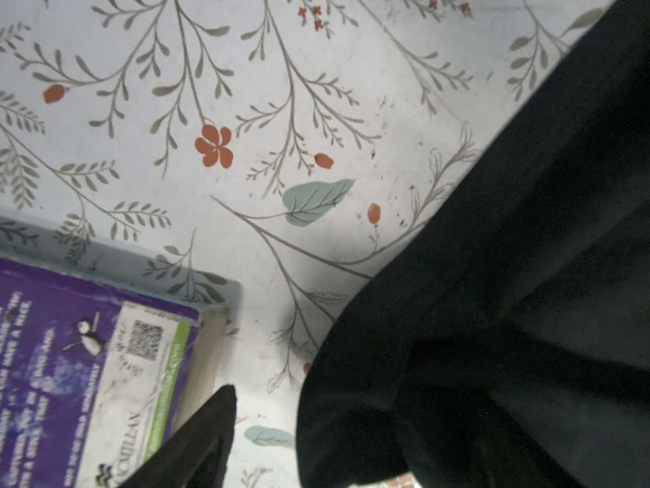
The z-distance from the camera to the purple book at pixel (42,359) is 11.4 centimetres.
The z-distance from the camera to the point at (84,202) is 13.6 centimetres.
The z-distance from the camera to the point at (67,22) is 13.5 centimetres.
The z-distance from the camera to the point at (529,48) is 10.7 centimetres.
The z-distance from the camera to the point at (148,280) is 13.3 centimetres.
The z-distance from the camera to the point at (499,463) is 6.8 centimetres.
